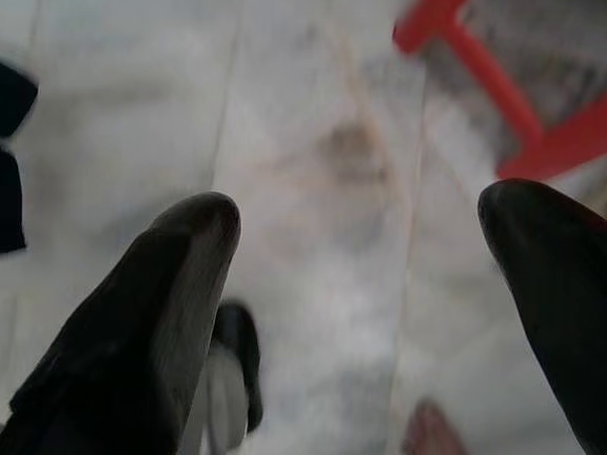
How far into the scene is the spot at pixel (x=412, y=244), counting from the camera?
Answer: ~65.0 cm
What distance separates the spot at pixel (x=412, y=244) from the spot at pixel (x=346, y=24)?
Answer: ~35.2 cm
What depth does the camera see the spot at pixel (x=470, y=54) at?
Answer: ~52.8 cm
the depth at the spot at pixel (x=422, y=140)?
Answer: ~64.9 cm
